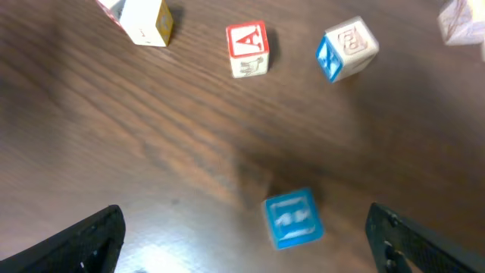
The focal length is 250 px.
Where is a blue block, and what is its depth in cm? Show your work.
Location: (295, 224)
Edges: (286, 194), (300, 244)
Apparent span = √((300 - 286)² + (244 - 194)²) = 52 px
Real span ≈ 3.0 cm
Distance = focal length · real span / apparent span = 250 · 3.0 / 52 = 14.4 cm
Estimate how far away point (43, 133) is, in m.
0.211
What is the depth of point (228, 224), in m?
0.183
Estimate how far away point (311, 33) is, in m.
0.221
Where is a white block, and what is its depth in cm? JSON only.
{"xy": [347, 50], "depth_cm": 17.7}
